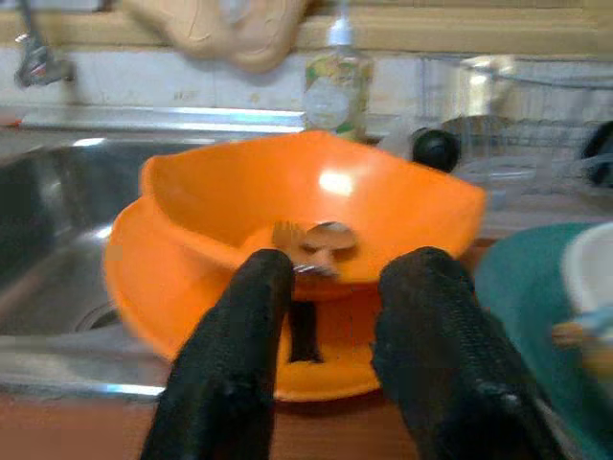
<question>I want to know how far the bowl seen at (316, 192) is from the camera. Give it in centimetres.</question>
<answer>about 30.9 cm</answer>
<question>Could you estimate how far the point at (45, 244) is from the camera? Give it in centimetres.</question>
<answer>about 53.0 cm</answer>
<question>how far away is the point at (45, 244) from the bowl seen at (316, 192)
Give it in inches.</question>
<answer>about 17.0 in</answer>
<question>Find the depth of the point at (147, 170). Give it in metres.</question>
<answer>about 0.227 m</answer>
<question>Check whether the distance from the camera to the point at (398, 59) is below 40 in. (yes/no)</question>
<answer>yes</answer>
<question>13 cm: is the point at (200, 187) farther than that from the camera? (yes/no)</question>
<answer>yes</answer>
